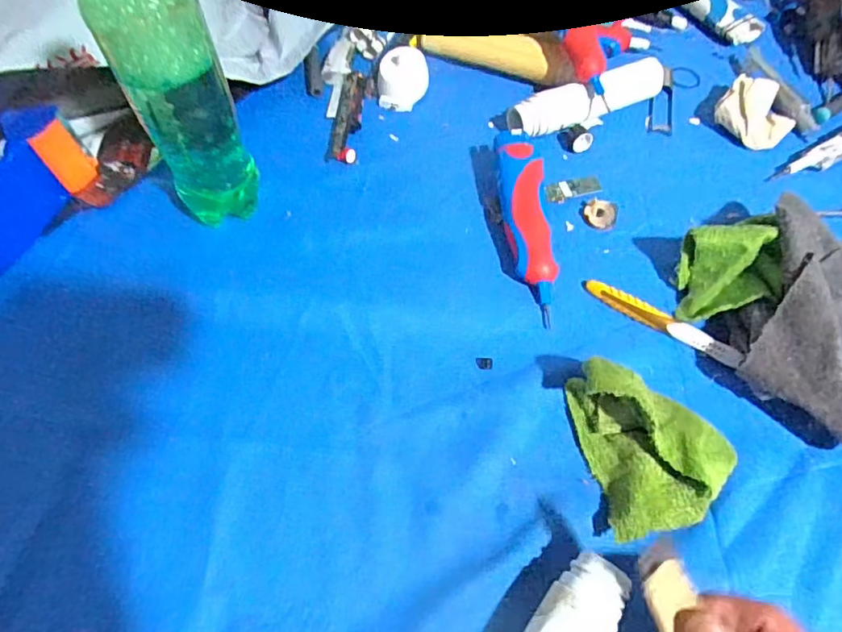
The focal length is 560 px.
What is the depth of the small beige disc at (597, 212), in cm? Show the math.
Edges: (582, 214), (617, 214)
Real span parallel to the image plane ≈ 2.7 cm
Span in the image = 617 − 582 = 35 px
Distance = focal length × real span ÷ span in the image = 560 × 2.7 ÷ 35 = 43.2 cm
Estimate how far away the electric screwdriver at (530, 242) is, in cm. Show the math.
Edges: (518, 135), (546, 329)
Real span parallel to the image plane ≈ 14.4 cm
Span in the image = √((546 − 518)² + (329 − 135)²) = 196 px
Distance = focal length × real span ÷ span in the image = 560 × 14.4 ÷ 196 = 41.1 cm
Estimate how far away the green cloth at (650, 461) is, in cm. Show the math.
Edges: (597, 357), (665, 531)
Real span parallel to the image plane ≈ 10.8 cm
Span in the image = √((665 − 597)² + (531 − 357)²) = 187 px
Distance = focal length × real span ÷ span in the image = 560 × 10.8 ÷ 187 = 32.3 cm
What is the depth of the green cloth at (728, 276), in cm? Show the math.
Edges: (675, 269), (782, 269)
Real span parallel to the image plane ≈ 7.2 cm
Span in the image = 782 − 675 = 107 px
Distance = focal length × real span ÷ span in the image = 560 × 7.2 ÷ 107 = 37.7 cm
